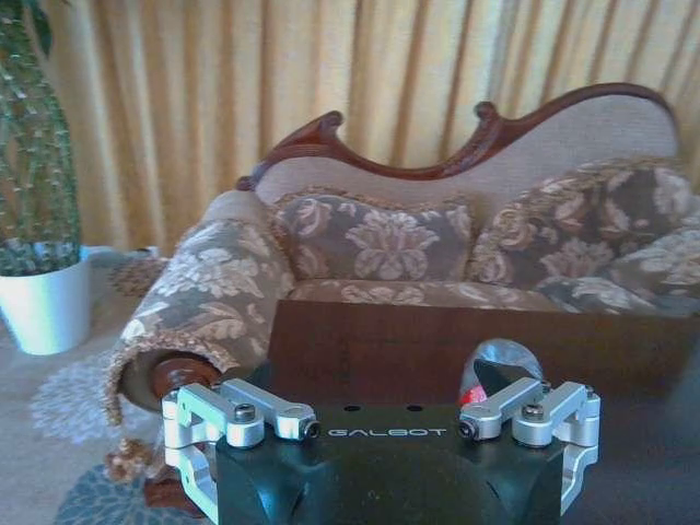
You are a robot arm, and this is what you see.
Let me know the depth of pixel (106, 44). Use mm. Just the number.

1826

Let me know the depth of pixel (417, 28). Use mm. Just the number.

1904

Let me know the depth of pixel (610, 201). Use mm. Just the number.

1440

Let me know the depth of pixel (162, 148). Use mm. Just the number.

2006

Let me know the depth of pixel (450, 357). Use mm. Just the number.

438

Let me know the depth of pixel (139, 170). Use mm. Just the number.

2055

